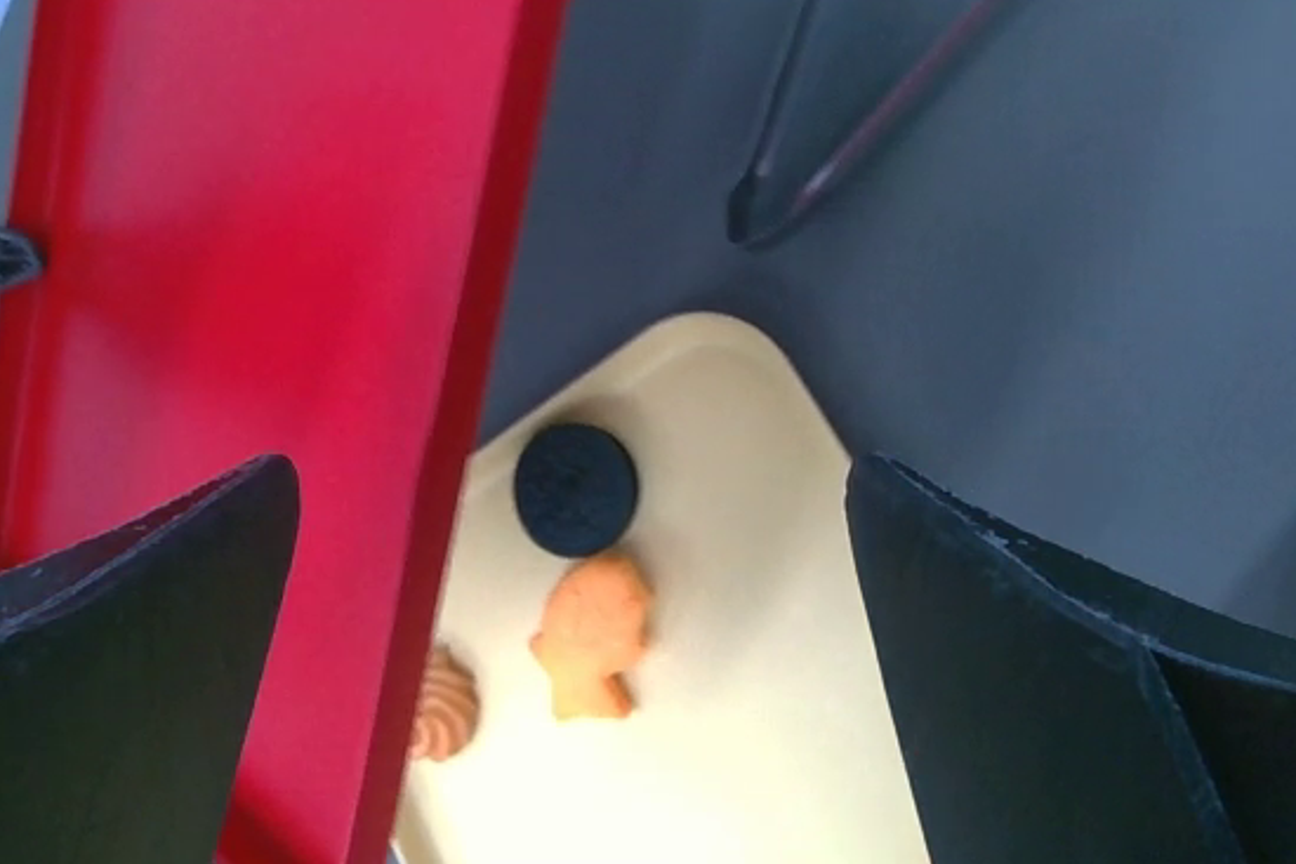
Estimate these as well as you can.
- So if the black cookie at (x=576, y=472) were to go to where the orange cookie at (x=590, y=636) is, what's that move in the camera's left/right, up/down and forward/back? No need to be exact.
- Right 0 cm, down 5 cm and back 1 cm.
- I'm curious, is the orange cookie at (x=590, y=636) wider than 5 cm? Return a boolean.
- False
